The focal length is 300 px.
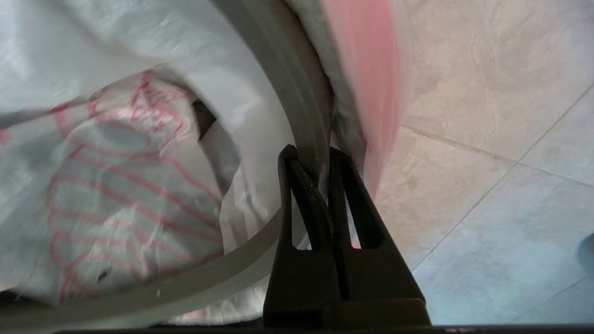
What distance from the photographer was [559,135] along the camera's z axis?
0.385 meters

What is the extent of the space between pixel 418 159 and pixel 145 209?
36.3 cm

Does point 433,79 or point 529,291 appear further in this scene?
point 529,291

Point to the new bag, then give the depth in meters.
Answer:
(116, 204), 0.195 meters

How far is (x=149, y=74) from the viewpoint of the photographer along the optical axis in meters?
0.179

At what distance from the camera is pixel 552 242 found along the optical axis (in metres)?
0.502

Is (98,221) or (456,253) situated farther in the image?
(456,253)

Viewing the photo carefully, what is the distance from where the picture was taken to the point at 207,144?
0.629ft

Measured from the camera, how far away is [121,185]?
193 millimetres

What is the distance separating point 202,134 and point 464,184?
40.5 cm

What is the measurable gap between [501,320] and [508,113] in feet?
1.776

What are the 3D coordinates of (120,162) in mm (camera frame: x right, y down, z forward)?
(-114, -4, 190)

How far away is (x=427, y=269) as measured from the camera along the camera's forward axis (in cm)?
58.6

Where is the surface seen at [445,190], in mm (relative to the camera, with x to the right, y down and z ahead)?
(226, 34, 457)

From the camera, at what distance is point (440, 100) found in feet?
1.226

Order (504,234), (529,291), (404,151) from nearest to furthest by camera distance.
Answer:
(404,151)
(504,234)
(529,291)

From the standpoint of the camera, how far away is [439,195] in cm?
46.5

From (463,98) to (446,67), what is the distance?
0.156ft
